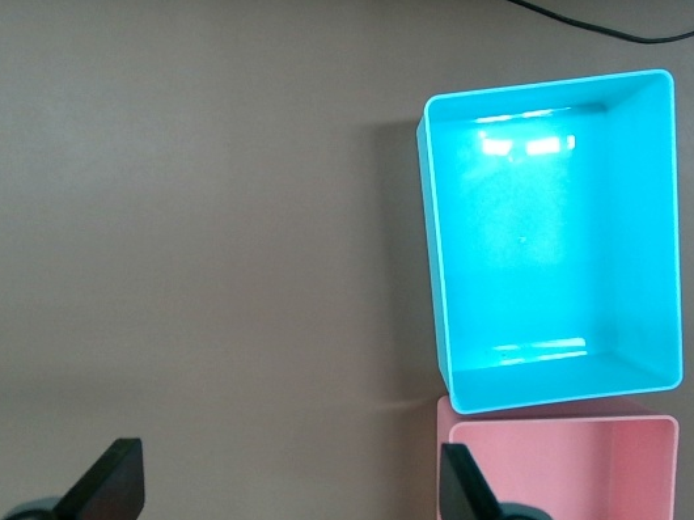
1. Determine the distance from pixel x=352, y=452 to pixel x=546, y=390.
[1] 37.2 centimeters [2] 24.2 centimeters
2
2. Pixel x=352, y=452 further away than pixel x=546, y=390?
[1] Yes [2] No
1
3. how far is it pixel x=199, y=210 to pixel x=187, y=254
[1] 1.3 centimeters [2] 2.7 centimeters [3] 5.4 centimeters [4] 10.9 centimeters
3
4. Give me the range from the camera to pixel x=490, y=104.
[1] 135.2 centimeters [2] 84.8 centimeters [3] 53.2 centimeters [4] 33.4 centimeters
3
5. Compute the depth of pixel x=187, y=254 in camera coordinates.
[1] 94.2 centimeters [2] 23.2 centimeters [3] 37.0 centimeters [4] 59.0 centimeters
4
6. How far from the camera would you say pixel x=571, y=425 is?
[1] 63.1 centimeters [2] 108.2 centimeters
1
